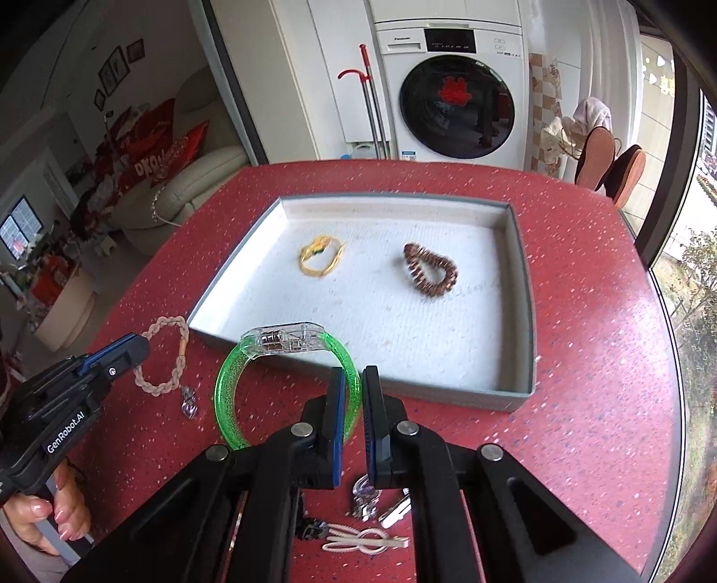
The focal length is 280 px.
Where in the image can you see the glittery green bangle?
[287,386]

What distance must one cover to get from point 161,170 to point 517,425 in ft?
5.95

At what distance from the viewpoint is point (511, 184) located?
327mm

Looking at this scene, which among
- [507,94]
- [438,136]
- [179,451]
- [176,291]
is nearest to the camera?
[179,451]

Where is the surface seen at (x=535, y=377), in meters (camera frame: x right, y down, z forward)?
(0.114, 0.044, 0.139)

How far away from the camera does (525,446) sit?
145 mm

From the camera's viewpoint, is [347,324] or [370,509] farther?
[347,324]

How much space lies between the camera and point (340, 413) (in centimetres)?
8.4

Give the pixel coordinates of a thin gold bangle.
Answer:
(321, 256)

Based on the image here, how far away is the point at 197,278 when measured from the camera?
13.13 inches

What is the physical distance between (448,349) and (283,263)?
0.658ft

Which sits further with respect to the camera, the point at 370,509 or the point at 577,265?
the point at 577,265

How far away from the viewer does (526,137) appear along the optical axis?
0.84 m

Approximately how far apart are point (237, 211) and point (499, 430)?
475 millimetres

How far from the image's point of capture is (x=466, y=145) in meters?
0.98

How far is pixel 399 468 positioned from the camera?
0.06 m

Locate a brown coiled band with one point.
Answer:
[430,274]

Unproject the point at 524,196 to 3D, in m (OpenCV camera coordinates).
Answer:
(0.241, -0.152, 0.304)

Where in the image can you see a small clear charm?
(189, 400)

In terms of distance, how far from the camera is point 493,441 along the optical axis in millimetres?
155

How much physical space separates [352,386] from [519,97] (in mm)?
1250

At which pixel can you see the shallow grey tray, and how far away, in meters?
[522,287], 0.192 meters

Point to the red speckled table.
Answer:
[583, 314]
